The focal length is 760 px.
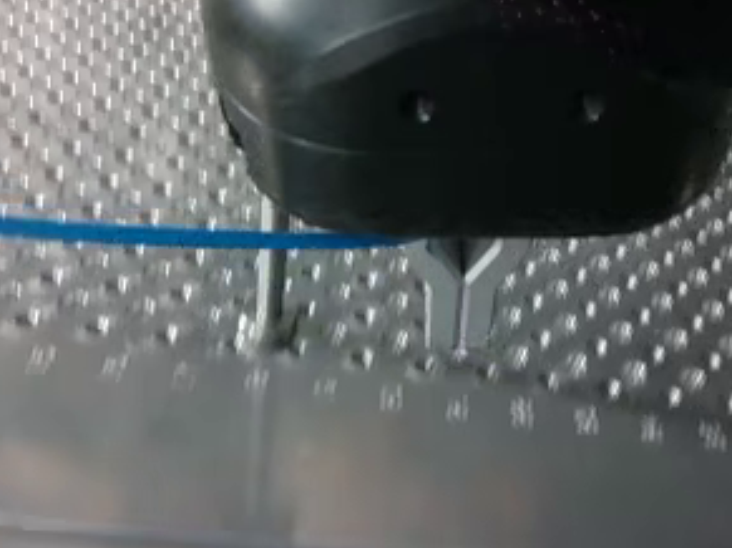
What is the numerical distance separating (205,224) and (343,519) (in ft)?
0.434

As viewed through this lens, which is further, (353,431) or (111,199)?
(111,199)

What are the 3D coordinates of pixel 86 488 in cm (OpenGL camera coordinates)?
(-6.9, -5.3, -19.2)

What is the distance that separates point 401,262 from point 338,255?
0.023 metres

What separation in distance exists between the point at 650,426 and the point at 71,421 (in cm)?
16.9

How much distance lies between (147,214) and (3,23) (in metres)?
0.180

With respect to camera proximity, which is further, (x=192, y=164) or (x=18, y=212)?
(x=192, y=164)

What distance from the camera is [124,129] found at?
1.083 feet

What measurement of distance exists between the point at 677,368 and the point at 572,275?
54mm

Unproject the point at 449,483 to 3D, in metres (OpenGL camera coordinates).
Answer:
(0.023, -0.057, -0.207)

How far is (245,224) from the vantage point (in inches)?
11.34

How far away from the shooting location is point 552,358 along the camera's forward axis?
254 mm

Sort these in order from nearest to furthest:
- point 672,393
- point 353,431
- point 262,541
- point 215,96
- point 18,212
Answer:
point 262,541, point 353,431, point 672,393, point 18,212, point 215,96

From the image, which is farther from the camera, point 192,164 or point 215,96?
point 215,96

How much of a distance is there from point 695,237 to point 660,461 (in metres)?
0.137

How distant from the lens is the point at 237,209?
0.967 ft

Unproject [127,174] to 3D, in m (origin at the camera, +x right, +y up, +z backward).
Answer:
(-0.093, 0.039, -0.303)

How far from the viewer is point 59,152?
309 millimetres

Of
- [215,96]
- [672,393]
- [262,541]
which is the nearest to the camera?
[262,541]

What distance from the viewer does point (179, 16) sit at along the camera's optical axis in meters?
0.431

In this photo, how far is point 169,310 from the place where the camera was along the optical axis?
24.7cm

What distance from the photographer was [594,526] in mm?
202

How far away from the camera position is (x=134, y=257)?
10.46 inches
